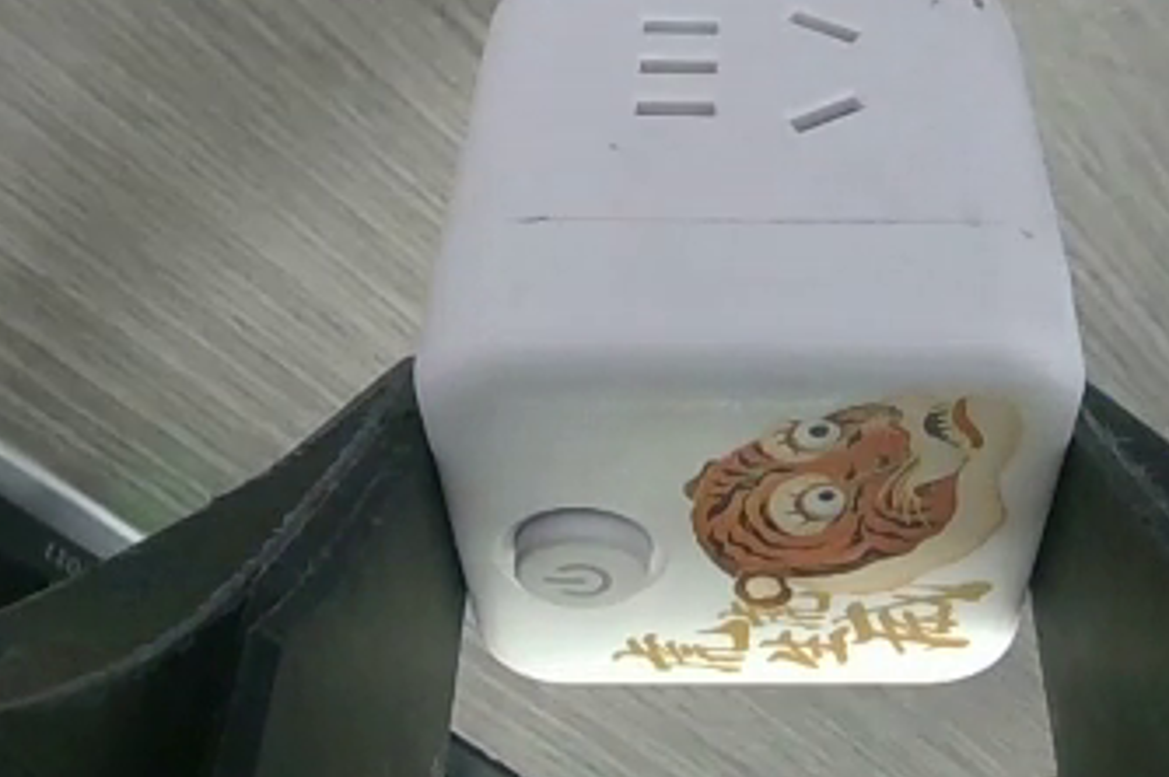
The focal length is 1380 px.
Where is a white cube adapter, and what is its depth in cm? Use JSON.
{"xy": [754, 334], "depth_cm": 11.1}
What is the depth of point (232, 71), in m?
0.215
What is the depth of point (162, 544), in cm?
9.5
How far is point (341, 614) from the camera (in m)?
0.100
